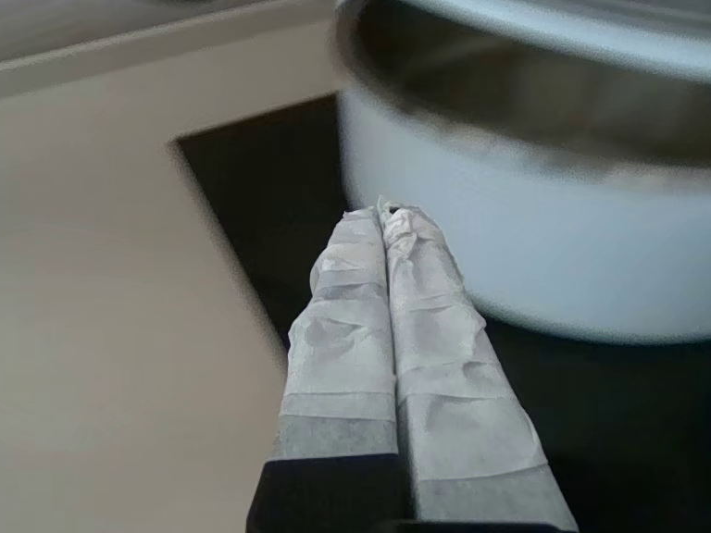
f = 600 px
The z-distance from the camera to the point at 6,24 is 0.580m.
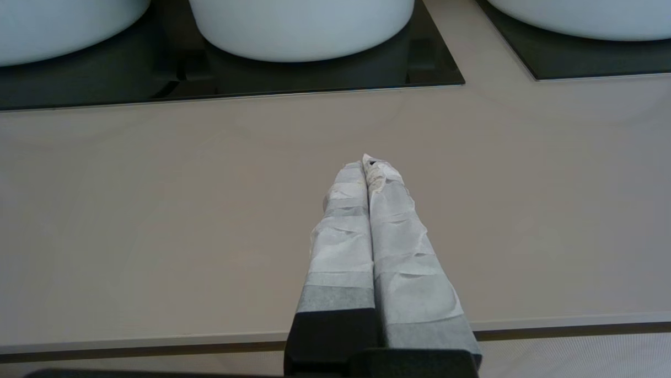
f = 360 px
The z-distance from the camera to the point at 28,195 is 0.314m.
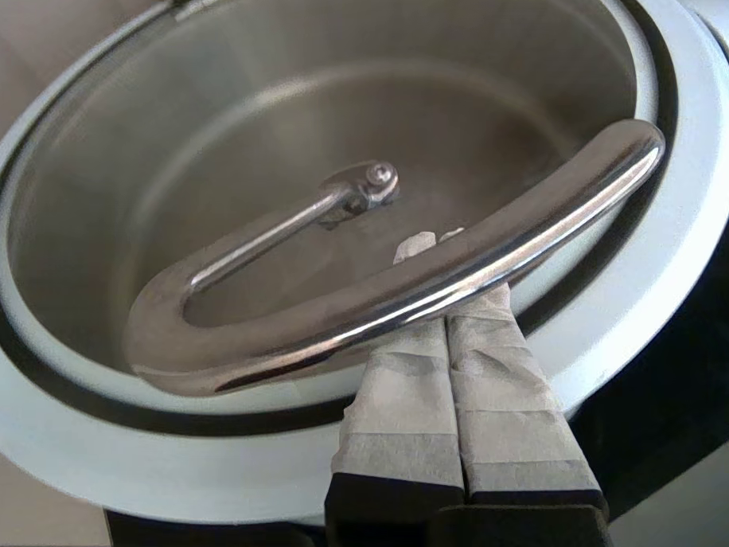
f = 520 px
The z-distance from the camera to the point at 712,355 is 0.285m.
